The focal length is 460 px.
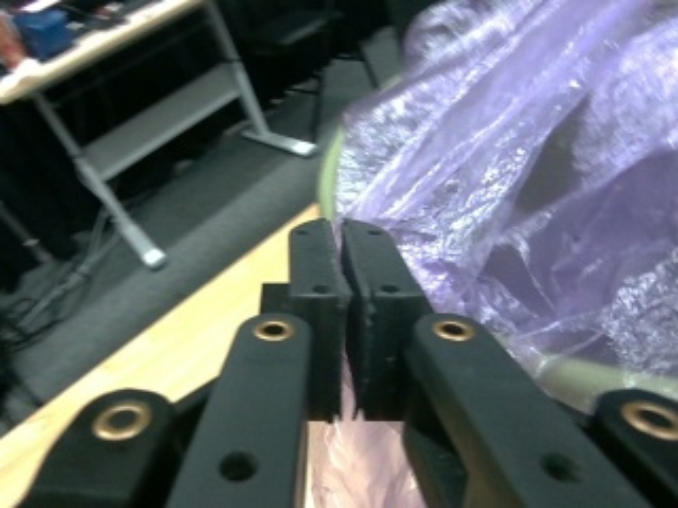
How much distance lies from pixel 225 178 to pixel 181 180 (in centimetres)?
25.4

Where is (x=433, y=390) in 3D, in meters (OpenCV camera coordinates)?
(0.014, 0.020, 0.070)

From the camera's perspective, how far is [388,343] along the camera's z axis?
3.28 inches

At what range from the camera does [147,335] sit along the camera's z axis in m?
0.438

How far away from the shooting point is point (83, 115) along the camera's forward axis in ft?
5.646

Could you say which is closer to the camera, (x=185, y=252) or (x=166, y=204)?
(x=185, y=252)

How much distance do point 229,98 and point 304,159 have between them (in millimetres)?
449

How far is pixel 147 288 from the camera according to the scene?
156.0 cm

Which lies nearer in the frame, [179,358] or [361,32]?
[179,358]

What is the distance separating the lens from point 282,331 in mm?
74

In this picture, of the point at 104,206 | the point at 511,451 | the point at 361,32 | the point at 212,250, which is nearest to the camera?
the point at 511,451

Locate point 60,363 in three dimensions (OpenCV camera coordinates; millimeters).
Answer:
(-895, 351, 1399)

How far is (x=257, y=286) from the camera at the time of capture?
17.63 inches

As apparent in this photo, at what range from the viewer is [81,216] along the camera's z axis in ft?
6.138

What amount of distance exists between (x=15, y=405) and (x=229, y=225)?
89.6cm

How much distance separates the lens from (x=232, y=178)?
196.2 cm

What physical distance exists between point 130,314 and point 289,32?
4.047 ft
